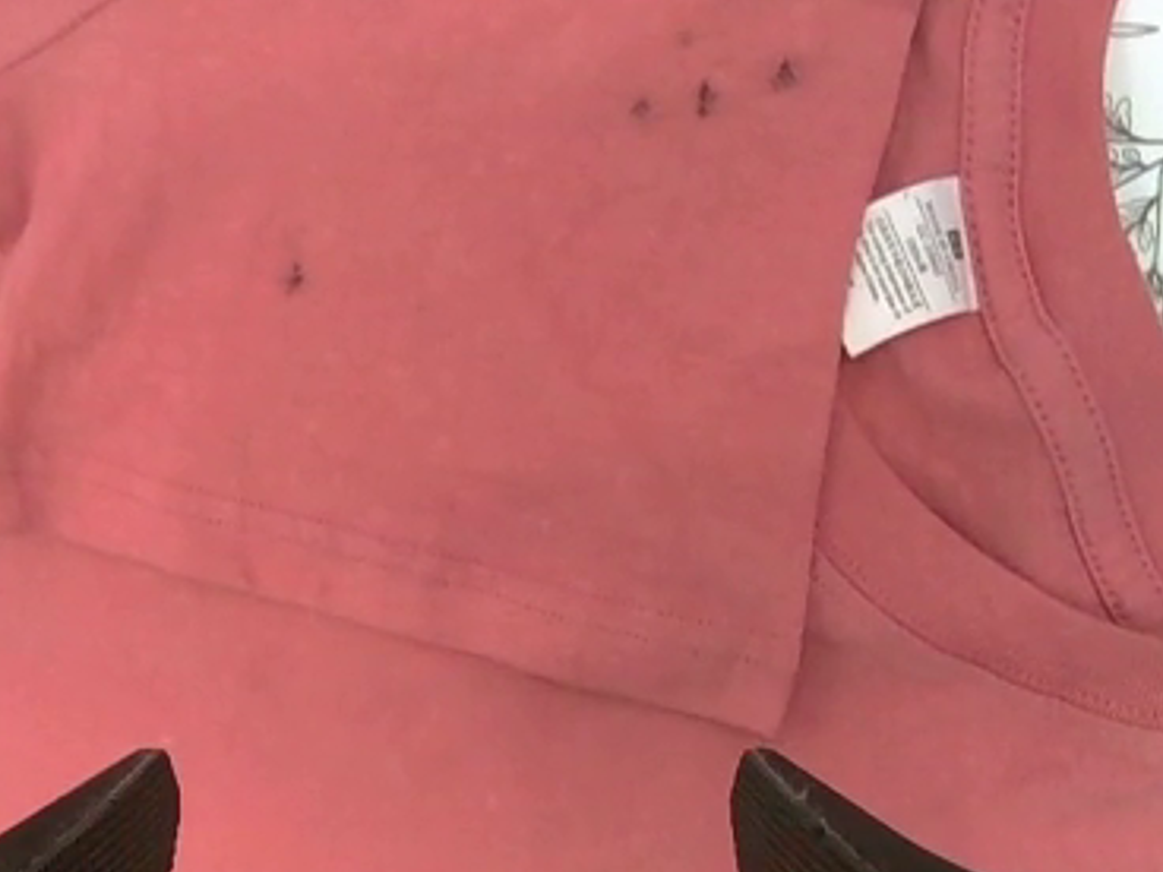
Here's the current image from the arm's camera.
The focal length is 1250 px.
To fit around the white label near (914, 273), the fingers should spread 2.2 centimeters.
